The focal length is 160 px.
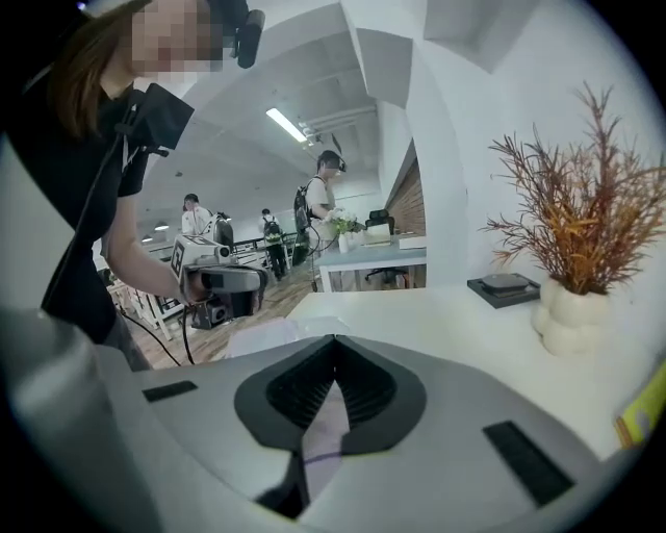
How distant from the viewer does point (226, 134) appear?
2.133m

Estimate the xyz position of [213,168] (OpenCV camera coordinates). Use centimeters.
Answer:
(-300.6, -233.5, 295.0)

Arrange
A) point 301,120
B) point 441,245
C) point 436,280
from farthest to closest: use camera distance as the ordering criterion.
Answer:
point 301,120, point 436,280, point 441,245

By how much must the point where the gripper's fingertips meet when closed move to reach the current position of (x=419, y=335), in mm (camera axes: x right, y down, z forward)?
(129, 53, 97)

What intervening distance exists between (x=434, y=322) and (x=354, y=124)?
10.502 feet

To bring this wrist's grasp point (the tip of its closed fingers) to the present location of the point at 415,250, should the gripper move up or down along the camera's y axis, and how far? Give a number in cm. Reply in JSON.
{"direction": "up", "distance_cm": 12.5}

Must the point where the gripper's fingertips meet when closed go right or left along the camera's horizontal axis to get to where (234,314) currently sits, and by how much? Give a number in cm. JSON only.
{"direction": "left", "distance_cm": 17.3}

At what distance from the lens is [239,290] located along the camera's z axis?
0.614 feet

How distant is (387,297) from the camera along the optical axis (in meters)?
0.337

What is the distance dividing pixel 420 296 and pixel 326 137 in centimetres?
366.0

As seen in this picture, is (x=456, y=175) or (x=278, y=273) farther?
(x=278, y=273)

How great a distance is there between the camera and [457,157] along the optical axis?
0.270m

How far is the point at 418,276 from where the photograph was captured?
1677 millimetres

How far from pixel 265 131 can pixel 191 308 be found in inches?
144.10

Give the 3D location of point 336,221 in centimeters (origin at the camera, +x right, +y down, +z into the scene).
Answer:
(0.0, -26.6, 97.9)

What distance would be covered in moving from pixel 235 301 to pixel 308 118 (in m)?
3.171

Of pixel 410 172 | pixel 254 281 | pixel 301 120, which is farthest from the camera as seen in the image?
pixel 301 120

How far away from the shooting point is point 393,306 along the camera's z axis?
0.972 ft

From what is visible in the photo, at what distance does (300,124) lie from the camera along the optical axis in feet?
6.996

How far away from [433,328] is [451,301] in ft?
0.323

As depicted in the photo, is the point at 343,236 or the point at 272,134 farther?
the point at 272,134

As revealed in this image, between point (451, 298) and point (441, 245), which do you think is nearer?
point (451, 298)

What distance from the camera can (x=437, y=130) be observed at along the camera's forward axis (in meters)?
0.320

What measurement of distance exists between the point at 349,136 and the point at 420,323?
3954 mm

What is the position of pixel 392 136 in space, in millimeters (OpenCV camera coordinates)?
(550, -1238, 1257)

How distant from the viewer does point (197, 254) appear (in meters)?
0.201

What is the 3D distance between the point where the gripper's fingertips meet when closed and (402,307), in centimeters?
22.5
